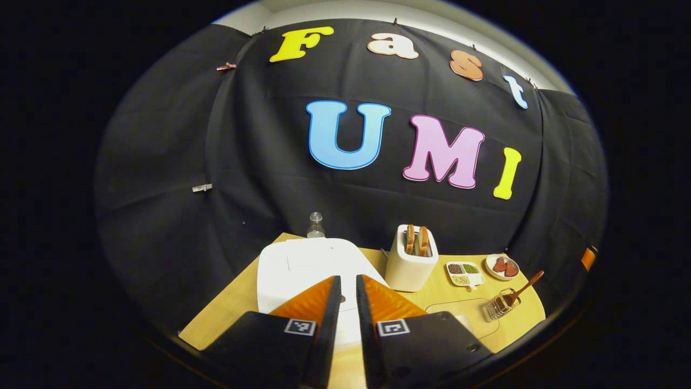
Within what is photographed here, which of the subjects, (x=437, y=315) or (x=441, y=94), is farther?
(x=441, y=94)

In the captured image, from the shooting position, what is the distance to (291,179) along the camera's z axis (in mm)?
664

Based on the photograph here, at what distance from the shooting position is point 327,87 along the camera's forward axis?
565 millimetres

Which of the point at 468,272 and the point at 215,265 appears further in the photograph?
the point at 215,265

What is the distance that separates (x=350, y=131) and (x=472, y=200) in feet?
2.067

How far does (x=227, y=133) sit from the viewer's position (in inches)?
24.12

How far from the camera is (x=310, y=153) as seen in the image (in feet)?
2.123

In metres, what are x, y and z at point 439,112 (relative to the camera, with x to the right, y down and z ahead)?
(0.375, -0.391, 0.540)

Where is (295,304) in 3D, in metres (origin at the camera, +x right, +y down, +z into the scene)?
(-0.032, 0.077, 0.087)

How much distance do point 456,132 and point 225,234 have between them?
119.9 centimetres

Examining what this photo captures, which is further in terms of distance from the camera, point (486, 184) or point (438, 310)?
point (486, 184)

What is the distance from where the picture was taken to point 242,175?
2.207 ft

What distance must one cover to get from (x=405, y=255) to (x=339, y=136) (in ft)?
1.712

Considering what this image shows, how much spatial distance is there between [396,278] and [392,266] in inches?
1.80

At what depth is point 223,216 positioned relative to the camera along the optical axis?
700 millimetres

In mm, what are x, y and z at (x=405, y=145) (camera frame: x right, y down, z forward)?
(229, -231, 611)

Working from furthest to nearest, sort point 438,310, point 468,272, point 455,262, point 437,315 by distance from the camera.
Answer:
point 455,262, point 468,272, point 438,310, point 437,315

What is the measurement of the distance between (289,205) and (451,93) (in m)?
0.892

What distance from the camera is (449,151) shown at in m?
0.582

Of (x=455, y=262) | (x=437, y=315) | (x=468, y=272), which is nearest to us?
(x=437, y=315)

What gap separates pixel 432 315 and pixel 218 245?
0.993 meters

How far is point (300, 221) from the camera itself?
713 mm

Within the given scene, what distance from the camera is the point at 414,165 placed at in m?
0.626
